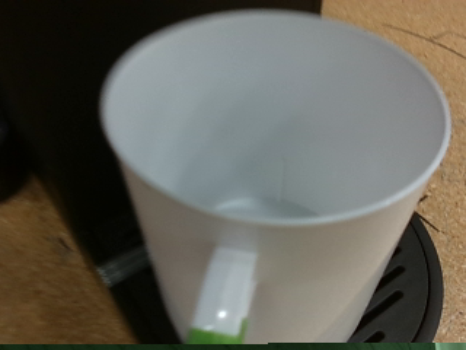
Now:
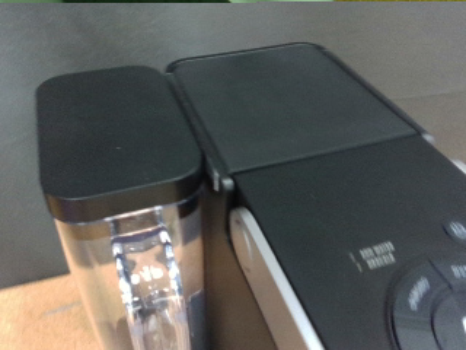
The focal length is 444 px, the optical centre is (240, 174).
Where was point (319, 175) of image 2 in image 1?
out of view
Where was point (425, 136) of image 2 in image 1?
out of view
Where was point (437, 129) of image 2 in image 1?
out of view
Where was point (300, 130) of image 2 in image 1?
out of view
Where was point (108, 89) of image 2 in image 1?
out of view
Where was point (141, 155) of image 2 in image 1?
out of view
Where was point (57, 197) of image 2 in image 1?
out of view
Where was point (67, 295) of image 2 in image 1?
out of view
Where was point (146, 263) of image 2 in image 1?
out of view
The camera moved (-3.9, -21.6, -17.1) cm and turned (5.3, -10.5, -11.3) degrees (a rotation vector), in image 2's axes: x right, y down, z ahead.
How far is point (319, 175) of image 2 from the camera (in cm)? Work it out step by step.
Same point in image 1: out of view, so can't triangulate
Depth by eye: about 21.3 cm
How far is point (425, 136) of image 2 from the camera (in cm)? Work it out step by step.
Same point in image 1: out of view, so can't triangulate
Depth by eye: about 24.0 cm
